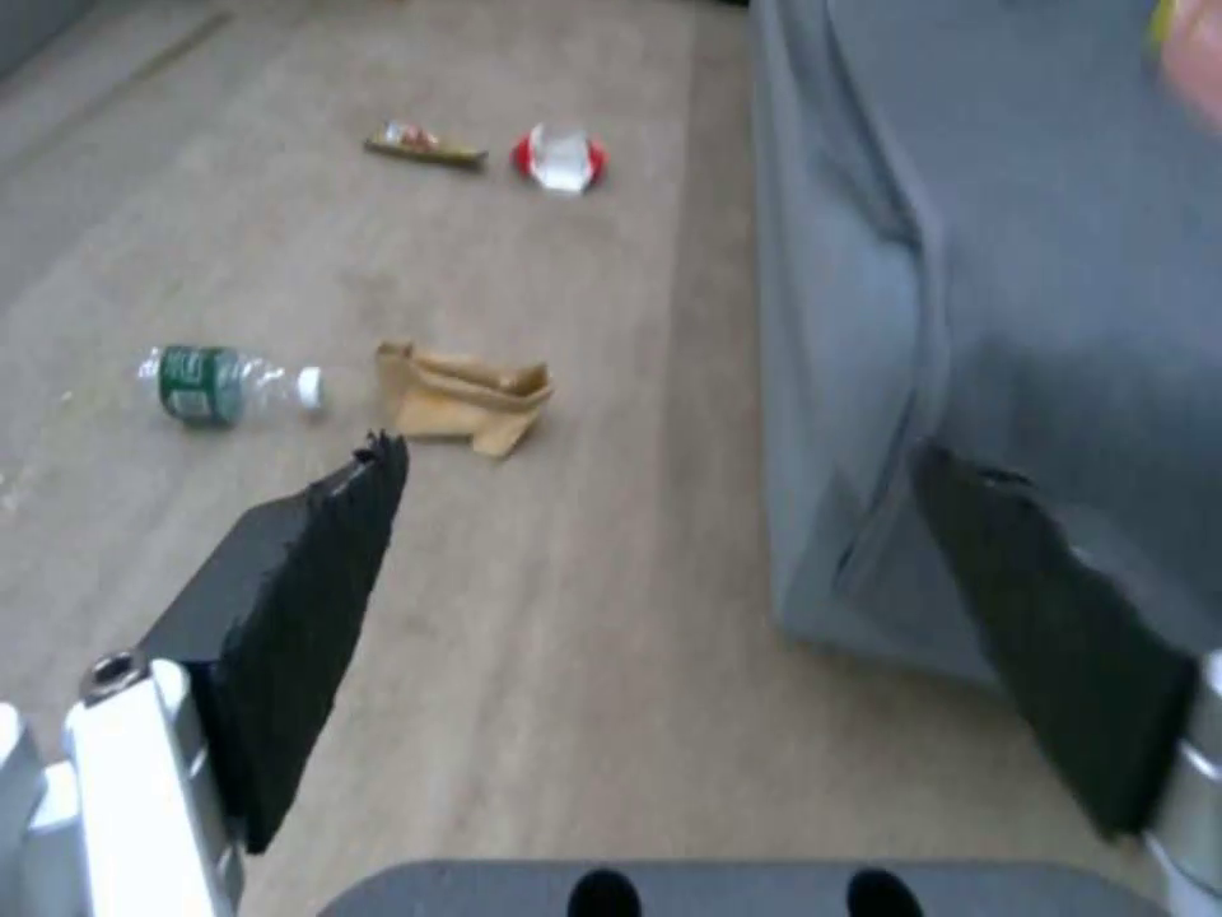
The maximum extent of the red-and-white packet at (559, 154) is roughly 0.154 m.
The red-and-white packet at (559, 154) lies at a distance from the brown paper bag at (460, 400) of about 0.469 m.
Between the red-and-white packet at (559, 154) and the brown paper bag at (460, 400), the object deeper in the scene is the red-and-white packet.
